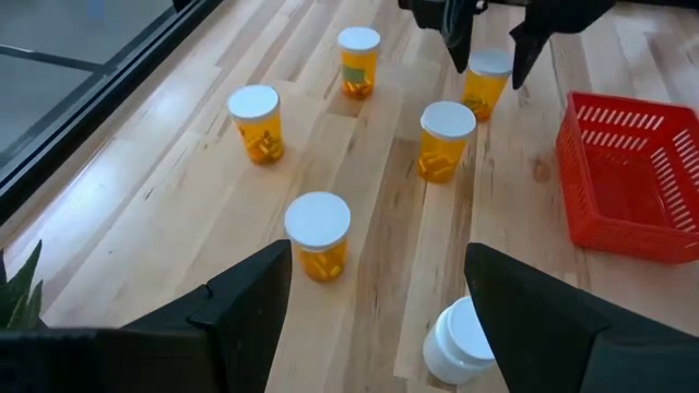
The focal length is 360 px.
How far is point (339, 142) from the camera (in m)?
0.373
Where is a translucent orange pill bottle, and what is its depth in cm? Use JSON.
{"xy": [448, 120], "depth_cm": 29.9}
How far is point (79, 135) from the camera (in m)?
0.369
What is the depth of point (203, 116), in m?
0.396
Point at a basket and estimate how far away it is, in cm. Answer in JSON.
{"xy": [627, 141], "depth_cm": 35.2}
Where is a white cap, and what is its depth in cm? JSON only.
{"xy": [317, 218], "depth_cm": 24.0}
